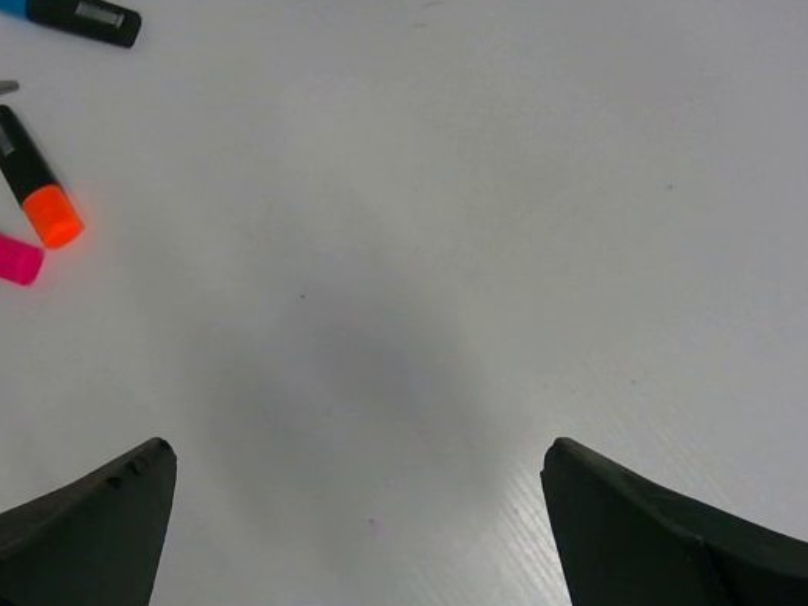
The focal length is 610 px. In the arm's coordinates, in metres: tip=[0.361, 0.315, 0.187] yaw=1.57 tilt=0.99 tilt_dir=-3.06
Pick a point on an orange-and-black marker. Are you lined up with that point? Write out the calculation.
Orange-and-black marker: at (39, 194)
Spot straight below the gripper: (406, 449)
Offset right in the image ≈ -0.222 m
Offset up in the image ≈ 0.157 m
Image right, in the arm's axes = (cos(yaw), sin(yaw)) = (cos(1.57), sin(1.57)) = (0.001, 1.000)
Image up, in the arm's axes = (-sin(yaw), cos(yaw)) = (-1.000, 0.001)
Move = offset right × image right + offset up × image up = -0.222 × (0.001, 1.000) + 0.157 × (-1.000, 0.001) = (-0.157, -0.222) m
Goal = tip + move = (0.361, 0.315) + (-0.157, -0.222) = (0.204, 0.093) m
Length of the move = √((-0.157)² + (-0.222)²) = 0.272 m
Lined up (within 0.02 m)? 0.272 ≥ 0.02, so no
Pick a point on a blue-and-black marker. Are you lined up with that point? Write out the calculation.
Blue-and-black marker: at (50, 5)
Spot straight below the gripper: (406, 449)
Offset right in the image ≈ -0.222 m
Offset up in the image ≈ 0.284 m
Image right, in the arm's axes = (cos(yaw), sin(yaw)) = (cos(1.57), sin(1.57)) = (0.001, 1.000)
Image up, in the arm's axes = (-sin(yaw), cos(yaw)) = (-1.000, 0.001)
Move = offset right × image right + offset up × image up = -0.222 × (0.001, 1.000) + 0.284 × (-1.000, 0.001) = (-0.284, -0.222) m
Goal = tip + move = (0.361, 0.315) + (-0.284, -0.222) = (0.077, 0.093) m
Length of the move = √((-0.284)² + (-0.222)²) = 0.360 m
Lined up (within 0.02 m)? 0.360 ≥ 0.02, so no
